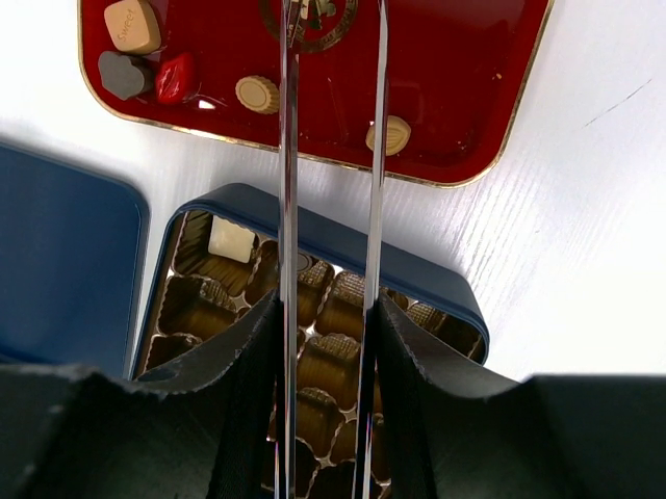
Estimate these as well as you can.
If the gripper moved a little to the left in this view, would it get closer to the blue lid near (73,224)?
yes
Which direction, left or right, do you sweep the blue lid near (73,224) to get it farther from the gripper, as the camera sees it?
left
